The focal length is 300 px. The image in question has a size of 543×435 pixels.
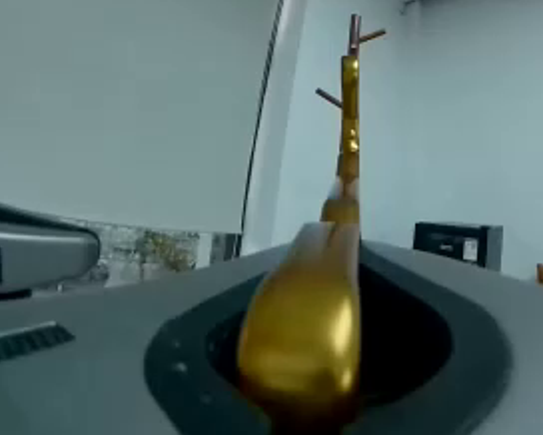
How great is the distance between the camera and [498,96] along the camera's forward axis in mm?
1389

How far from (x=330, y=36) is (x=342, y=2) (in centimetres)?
28.3

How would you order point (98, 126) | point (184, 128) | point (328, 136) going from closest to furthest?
point (98, 126)
point (184, 128)
point (328, 136)

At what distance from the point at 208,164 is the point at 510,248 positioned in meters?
1.642

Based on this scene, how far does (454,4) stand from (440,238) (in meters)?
1.676

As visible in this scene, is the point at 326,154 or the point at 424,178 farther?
the point at 424,178

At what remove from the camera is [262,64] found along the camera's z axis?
1.470 metres

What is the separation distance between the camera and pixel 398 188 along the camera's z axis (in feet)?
6.463

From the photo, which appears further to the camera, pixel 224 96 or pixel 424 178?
pixel 424 178

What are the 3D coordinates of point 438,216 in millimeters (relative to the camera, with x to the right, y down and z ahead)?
(1023, 49, 1766)

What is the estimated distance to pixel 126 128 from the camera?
46.55 inches

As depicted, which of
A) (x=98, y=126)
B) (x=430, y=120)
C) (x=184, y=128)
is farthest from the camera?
(x=430, y=120)

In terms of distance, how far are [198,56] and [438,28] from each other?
1.718m

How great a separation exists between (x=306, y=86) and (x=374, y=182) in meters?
0.770

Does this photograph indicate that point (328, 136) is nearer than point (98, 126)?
No

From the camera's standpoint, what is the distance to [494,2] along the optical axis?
128.7 cm

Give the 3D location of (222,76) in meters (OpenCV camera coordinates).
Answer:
(-0.259, -0.656, 1.363)

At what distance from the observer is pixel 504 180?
1423mm

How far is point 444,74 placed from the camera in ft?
5.451

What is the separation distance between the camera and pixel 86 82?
1051 millimetres

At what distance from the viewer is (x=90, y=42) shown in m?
1.011

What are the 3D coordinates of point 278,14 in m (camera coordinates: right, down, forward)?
(0.000, -1.122, 1.450)

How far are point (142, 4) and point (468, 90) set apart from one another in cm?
192.2
